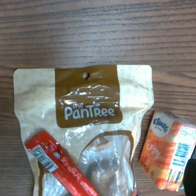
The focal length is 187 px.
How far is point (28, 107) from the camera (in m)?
0.193
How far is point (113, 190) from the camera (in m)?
0.217
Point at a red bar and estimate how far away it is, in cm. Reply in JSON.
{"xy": [67, 175], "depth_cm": 20.1}
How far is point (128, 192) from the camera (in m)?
0.226
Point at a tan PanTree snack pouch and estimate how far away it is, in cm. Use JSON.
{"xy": [88, 114], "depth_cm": 19.6}
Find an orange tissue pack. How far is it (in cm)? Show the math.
Location: (168, 149)
Opposite edges: (156, 187), (178, 117)
Size in pixels = sqrt((178 - 156)^2 + (187 - 117)^2) = 73 px
True size: about 7.8 cm
Distance from the camera = focal length * true size / size in pixels = 187 * 7.8 / 73 = 20.0 cm
